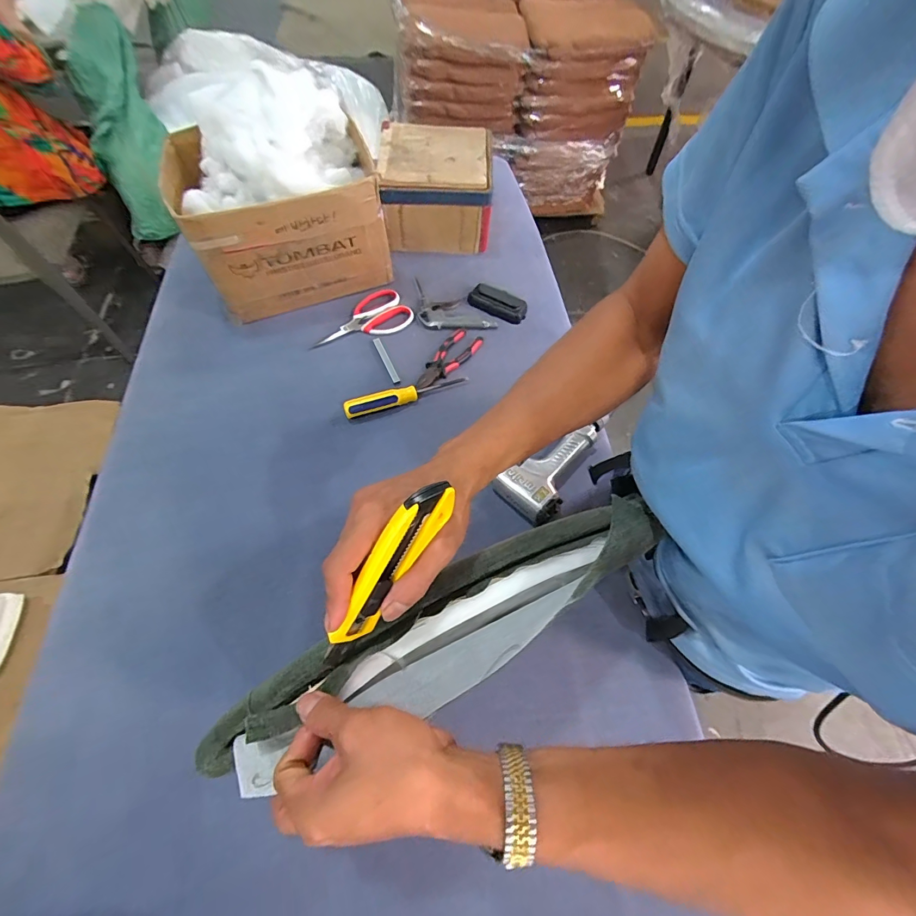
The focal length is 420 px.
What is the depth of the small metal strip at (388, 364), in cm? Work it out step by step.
Edges: (374, 337), (398, 385)
Actual size across the line of sight ≈ 8.9 cm
Size in the image = √((398 - 374)² + (385 - 337)²) = 54 px
Depth = focal length × actual size / size in the image = 420 × 8.9 / 54 = 69.2 cm
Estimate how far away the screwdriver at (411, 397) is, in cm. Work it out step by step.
Edges: (343, 412), (466, 378)
Actual size across the line of sight ≈ 20.2 cm
Size in the image = √((466 - 343)² + (412 - 378)²) = 128 px
Depth = focal length × actual size / size in the image = 420 × 20.2 / 128 = 66.3 cm
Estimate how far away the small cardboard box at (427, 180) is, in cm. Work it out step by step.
Edges: (434, 125), (434, 252)
Actual size across the line of sight ≈ 25.1 cm
Size in the image = 252 - 125 = 127 px
Depth = focal length × actual size / size in the image = 420 × 25.1 / 127 = 83.0 cm
